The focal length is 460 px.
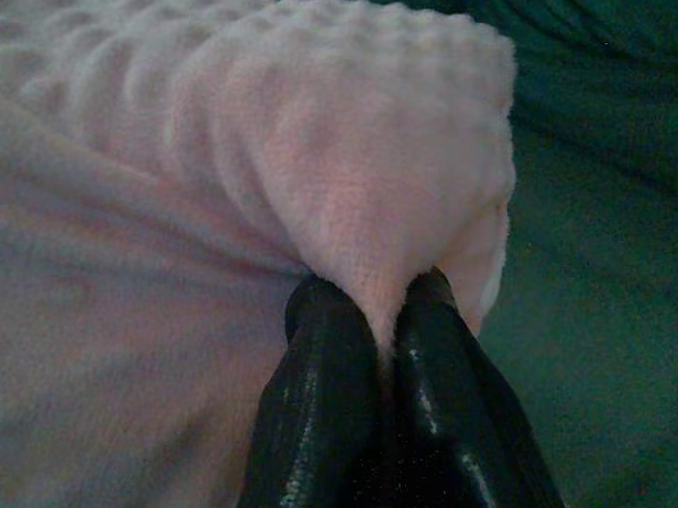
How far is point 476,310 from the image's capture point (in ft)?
0.382

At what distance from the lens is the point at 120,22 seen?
123 millimetres

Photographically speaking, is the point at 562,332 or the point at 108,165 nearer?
the point at 108,165

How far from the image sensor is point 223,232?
0.095 meters

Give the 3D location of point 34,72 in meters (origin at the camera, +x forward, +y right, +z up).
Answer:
(0.105, -0.070, 0.042)

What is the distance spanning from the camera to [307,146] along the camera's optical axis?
3.30 inches

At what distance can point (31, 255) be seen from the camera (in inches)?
3.51

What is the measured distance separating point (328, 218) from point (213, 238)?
30 mm

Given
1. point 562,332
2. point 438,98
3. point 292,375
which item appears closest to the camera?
point 292,375

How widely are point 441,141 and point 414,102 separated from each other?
1.1 centimetres

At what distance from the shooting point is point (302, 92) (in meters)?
0.091

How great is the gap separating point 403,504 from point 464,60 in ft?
0.424

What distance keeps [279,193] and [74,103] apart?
5.2cm

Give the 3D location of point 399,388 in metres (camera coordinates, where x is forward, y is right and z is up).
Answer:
(0.067, 0.009, -0.019)

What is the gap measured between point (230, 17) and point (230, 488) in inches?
4.86

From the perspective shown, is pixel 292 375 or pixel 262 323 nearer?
pixel 292 375

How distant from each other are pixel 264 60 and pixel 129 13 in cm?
6.0

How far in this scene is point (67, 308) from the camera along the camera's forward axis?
3.47 inches

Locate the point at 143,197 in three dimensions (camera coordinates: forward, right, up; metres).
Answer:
(0.094, -0.040, 0.012)

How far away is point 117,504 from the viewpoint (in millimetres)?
76

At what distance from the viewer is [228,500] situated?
3.17 inches

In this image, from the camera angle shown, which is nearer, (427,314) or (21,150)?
(427,314)

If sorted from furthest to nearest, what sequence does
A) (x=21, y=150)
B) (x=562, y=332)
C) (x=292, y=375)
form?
(x=562, y=332), (x=21, y=150), (x=292, y=375)
